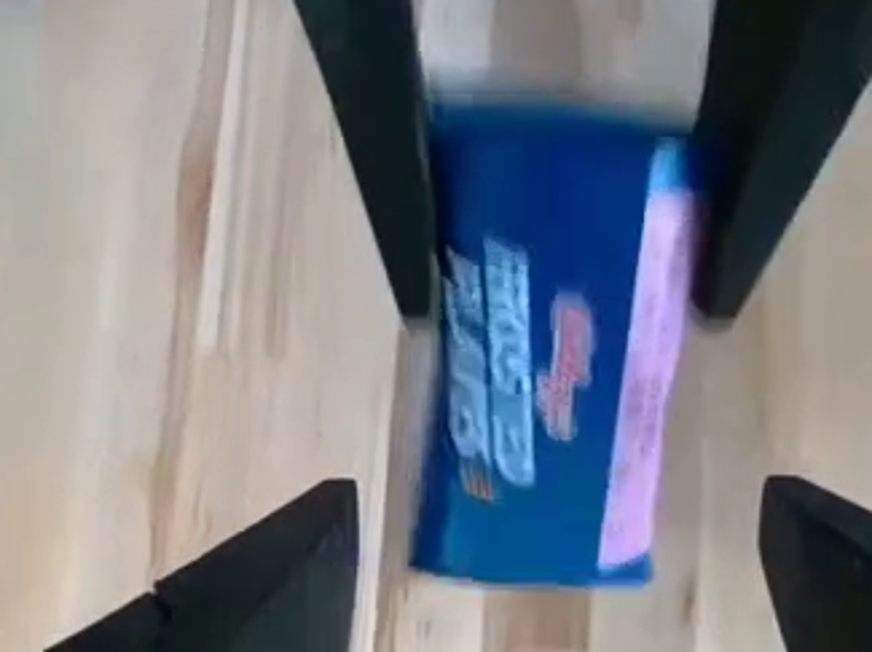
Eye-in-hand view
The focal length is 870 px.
If I want the fingers aimed exactly at the blue cereal box located at column 564, row 186, how do I shift them without going forward?
0.1 cm left / 3.8 cm up.
how much further forward from the fingertips to the blue cereal box located at column 564, row 186
1.3 cm.
